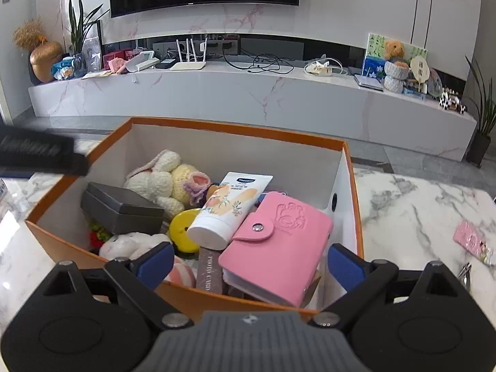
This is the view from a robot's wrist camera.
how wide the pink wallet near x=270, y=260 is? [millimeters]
76 millimeters

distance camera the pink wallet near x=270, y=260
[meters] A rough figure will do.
0.20 meters

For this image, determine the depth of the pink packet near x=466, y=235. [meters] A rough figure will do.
0.31 meters

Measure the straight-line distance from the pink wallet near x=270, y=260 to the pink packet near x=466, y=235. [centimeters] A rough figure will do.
36 centimeters

